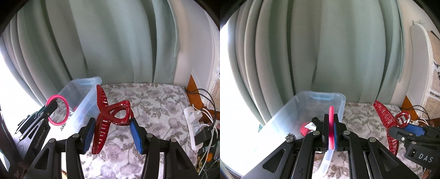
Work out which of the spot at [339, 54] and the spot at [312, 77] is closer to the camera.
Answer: spot at [339, 54]
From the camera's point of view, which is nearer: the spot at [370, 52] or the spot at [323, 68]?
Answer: spot at [370, 52]
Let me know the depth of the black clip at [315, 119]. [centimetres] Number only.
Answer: 38
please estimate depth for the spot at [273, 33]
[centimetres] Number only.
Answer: 20
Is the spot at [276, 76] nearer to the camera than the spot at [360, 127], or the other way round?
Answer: spot at [276, 76]
